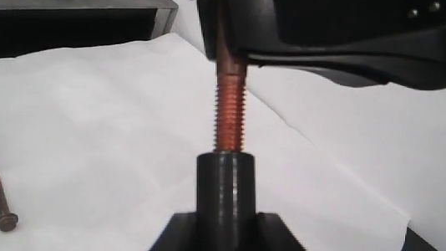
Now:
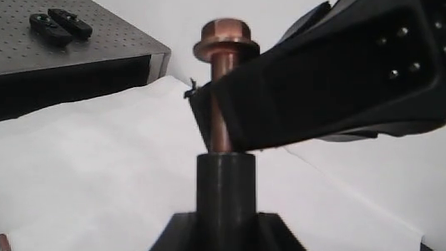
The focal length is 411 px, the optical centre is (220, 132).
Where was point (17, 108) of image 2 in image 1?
[17, 47]
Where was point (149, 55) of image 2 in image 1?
[155, 9]
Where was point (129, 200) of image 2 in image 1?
[125, 153]
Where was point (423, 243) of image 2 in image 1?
[409, 228]
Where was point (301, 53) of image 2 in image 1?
moved
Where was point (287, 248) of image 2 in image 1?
on the gripper
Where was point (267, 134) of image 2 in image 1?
moved
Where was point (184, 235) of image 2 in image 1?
on the gripper
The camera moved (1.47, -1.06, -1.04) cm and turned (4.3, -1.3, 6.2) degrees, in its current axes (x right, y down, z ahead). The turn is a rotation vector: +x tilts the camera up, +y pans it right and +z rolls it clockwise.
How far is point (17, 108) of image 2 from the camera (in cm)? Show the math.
In image 1: (17, 47)
Lens distortion: small
With the camera's turn undone = (17, 47) rotated by (-4.3, 1.3, -6.2) degrees = (24, 101)
Shift in x = 24 − 17 = 7 px, too small to triangulate
Depth by eye ≈ 68.2 cm
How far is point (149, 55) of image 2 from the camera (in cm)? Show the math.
In image 1: (155, 9)
Lens distortion: small
With the camera's turn undone = (155, 9) rotated by (-4.3, 1.3, -6.2) degrees = (155, 49)
Shift in x = 155 − 149 = 6 px, too small to triangulate
Depth by eye ≈ 88.8 cm
